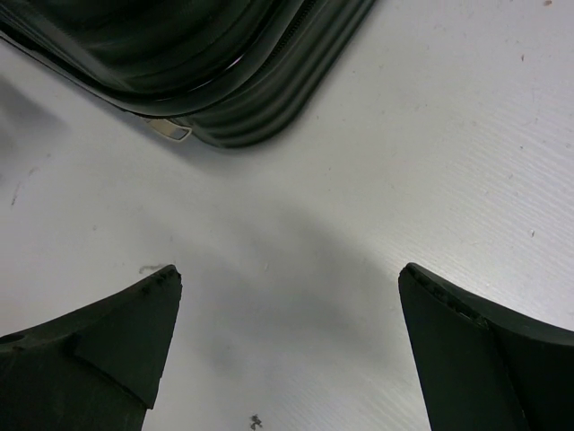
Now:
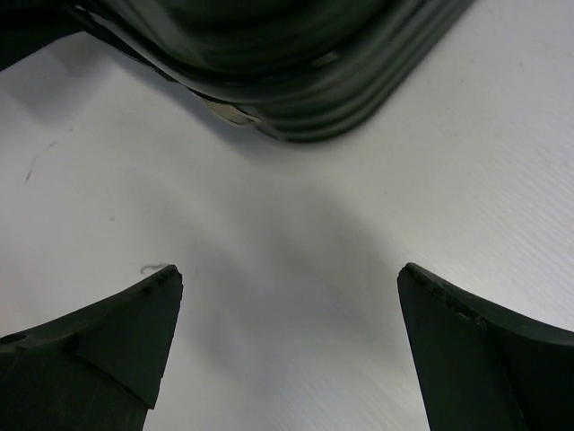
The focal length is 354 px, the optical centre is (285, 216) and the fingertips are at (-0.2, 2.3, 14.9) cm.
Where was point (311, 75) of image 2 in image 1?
[226, 80]
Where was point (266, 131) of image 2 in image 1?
[206, 140]
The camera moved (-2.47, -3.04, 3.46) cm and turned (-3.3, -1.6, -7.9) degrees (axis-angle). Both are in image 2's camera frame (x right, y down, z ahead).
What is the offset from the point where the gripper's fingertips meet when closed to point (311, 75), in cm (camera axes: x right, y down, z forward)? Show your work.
Same point in image 1: (226, 80)
Lens distortion: small
Without the rotation = (226, 80) rotated by (3.3, 1.6, 7.9) degrees = (256, 50)
Disparity in x = 256 - 311 = -55 px
Pixels from centre = 256 - 285 = -29 px
Depth = (focal length · move right - pixels from centre · move ahead) / disparity = (354 · (-2.47) - (-29) · 3.46) / (-55) = (-874.38 - (-100.34)) / (-55) = -774.04 / (-55) = 14.1 cm
Right of the camera = (x - centre x) · depth / focal length = (311 - 285) · 14.1 / 354 = 1.0 cm
Down from the camera = (y - centre y) · depth / focal length = (75 - 216) · 14.1 / 354 = -5.6 cm
Offset = (right, down, depth) - fingertips = (1.0, -5.6, 14.1) - (-0.2, 2.3, 14.9) = (1.2, -7.9, -0.8) cm
Between the fingers? no
